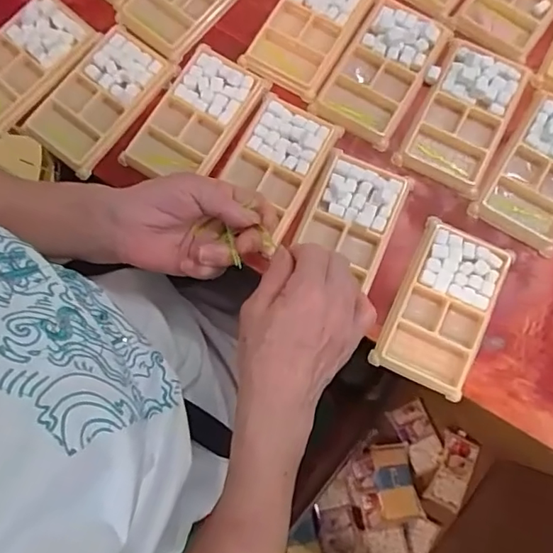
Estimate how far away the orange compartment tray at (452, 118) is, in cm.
48.5
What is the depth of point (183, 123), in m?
0.484
